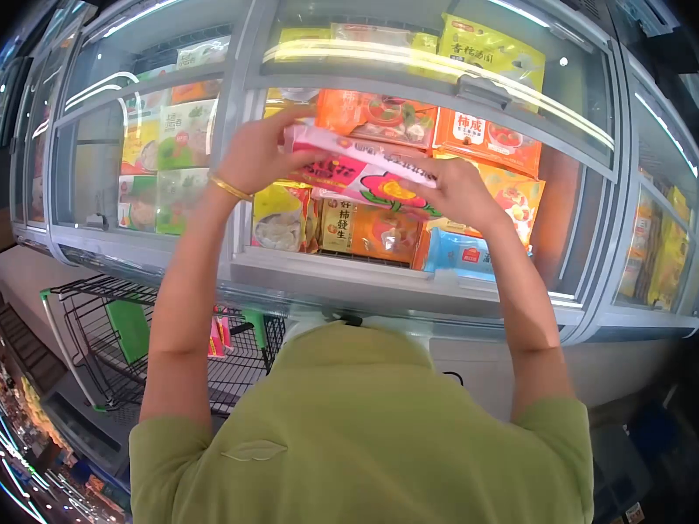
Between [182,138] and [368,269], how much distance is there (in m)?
0.627

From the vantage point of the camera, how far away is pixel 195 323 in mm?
247

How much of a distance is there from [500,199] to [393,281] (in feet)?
1.103

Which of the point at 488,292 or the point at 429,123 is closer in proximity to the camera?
the point at 488,292

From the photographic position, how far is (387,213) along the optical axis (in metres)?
0.717

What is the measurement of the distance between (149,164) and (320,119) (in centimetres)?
59.4

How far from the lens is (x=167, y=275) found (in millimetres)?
232

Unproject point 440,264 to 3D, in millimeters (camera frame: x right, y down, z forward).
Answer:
(189, 4, 537)

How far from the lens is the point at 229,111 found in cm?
32.7

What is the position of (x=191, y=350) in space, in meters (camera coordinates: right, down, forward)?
(-0.168, 0.093, 0.238)

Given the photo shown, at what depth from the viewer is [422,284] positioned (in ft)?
1.333

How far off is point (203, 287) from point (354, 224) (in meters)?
0.523

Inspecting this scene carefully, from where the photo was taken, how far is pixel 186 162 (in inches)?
23.57

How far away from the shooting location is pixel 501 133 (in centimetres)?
48.3

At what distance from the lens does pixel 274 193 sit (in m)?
0.574

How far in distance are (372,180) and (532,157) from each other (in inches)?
17.56

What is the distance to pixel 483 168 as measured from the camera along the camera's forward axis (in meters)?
0.495

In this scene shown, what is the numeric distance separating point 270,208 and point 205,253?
36.5 cm

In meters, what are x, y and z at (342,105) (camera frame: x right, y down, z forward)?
(-0.016, -0.350, 0.524)
